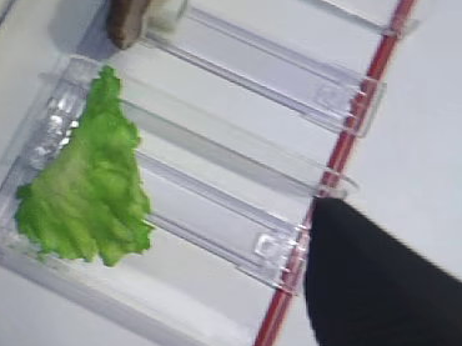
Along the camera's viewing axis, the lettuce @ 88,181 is 11.9 inches out.
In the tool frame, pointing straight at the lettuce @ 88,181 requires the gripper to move down.
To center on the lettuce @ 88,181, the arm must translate left.
